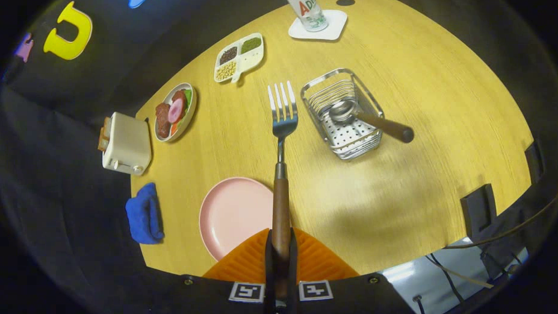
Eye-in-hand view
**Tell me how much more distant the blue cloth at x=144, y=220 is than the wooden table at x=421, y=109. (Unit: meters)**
Looks like 0.213 m.

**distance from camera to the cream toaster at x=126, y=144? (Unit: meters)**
Estimated at 0.500 m.

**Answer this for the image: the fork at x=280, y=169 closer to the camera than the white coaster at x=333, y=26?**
yep

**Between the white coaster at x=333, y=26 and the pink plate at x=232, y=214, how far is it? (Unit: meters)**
Estimated: 0.522 m.

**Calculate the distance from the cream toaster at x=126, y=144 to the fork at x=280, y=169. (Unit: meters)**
Close to 0.607 m.

